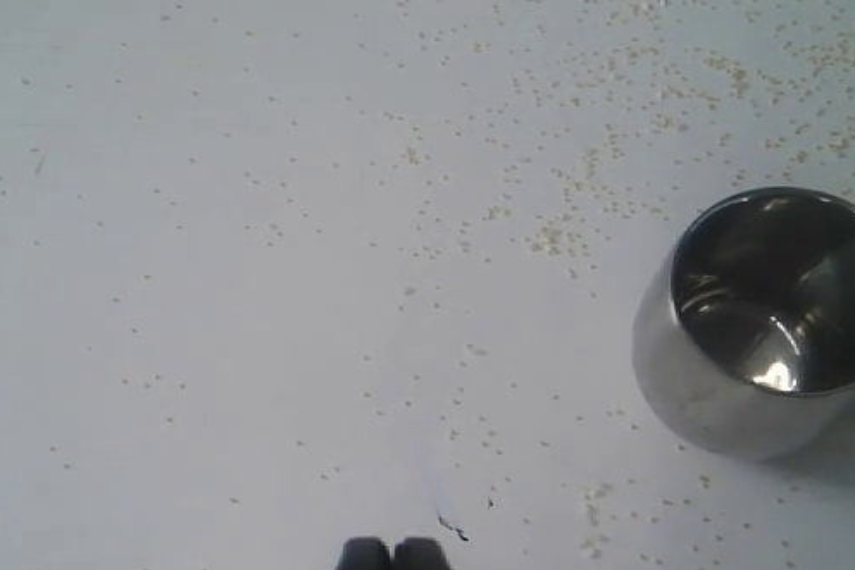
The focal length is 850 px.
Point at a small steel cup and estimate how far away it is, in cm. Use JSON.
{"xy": [781, 305], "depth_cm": 30.1}
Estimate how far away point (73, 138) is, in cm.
39.9
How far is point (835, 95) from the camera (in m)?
0.352
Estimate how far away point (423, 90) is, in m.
0.383
